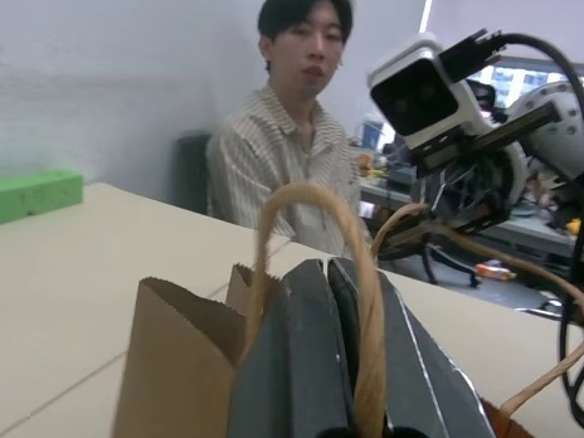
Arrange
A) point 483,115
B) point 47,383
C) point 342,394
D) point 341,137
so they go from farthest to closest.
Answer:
1. point 341,137
2. point 47,383
3. point 483,115
4. point 342,394

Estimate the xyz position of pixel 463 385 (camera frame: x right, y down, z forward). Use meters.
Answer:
(0.023, 0.022, 0.066)

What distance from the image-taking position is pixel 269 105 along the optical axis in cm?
113.4

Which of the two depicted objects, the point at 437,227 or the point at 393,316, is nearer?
the point at 393,316

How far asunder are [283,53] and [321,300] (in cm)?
103.7

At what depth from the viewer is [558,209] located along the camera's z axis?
372 mm

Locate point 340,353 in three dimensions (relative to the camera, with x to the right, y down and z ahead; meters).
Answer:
(0.006, 0.018, 0.065)

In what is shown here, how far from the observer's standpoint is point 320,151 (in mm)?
1174

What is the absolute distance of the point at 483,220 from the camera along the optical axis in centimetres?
29.2

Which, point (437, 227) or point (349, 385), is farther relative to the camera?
point (437, 227)

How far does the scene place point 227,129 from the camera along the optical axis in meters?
1.15

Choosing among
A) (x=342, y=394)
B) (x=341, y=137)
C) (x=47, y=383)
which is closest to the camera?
(x=342, y=394)

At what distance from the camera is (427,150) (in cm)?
28.9

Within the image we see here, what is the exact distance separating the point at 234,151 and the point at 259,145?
0.193ft

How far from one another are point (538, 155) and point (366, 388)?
1.078 feet

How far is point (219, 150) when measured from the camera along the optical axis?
1.15 metres

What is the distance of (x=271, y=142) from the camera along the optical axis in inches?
44.73

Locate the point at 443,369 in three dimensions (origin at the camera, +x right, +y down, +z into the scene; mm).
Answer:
(20, 20, 67)

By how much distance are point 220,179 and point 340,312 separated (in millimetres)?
1094

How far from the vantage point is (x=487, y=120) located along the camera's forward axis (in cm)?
28.7

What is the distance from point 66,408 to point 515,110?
1.242ft

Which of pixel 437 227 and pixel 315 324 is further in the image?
pixel 437 227

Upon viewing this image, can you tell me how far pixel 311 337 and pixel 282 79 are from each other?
106.7cm
